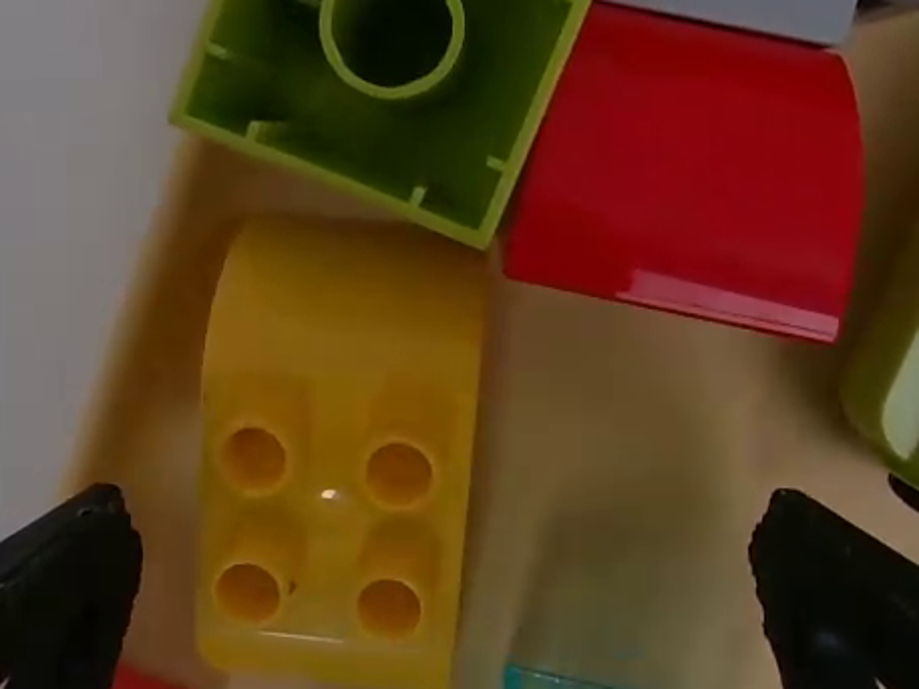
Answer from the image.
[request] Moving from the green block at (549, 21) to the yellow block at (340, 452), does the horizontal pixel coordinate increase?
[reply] no
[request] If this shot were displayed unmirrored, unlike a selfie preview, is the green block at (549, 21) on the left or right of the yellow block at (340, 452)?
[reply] right
